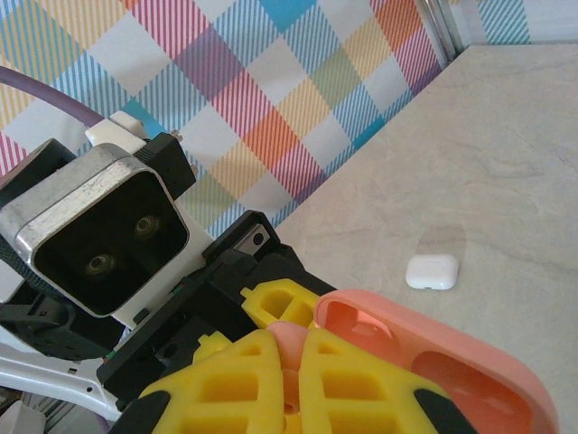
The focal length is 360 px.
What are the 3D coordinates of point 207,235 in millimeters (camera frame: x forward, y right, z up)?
(162, -35, -8)

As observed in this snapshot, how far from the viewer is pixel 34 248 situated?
0.285ft

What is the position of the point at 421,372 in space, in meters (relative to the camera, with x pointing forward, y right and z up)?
(0.086, 0.034, -0.038)

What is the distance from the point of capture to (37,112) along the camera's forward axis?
0.531m

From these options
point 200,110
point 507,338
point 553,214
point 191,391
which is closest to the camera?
point 191,391

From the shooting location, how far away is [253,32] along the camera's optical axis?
1.975ft

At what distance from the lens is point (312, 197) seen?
0.697 m

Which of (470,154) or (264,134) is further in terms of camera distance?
(264,134)

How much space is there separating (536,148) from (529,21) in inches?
11.04

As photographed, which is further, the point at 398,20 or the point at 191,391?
the point at 398,20

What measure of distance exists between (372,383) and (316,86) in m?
0.680

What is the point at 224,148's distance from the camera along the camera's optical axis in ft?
2.169

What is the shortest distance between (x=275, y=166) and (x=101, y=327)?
0.524m

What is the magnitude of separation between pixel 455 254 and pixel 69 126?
1.940 ft

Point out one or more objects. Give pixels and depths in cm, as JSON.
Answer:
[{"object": "table", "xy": [507, 163], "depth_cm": 47.2}]

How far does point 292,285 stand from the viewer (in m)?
0.131

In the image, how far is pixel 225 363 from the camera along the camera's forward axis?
0.073 meters

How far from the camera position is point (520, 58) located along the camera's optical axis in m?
0.589
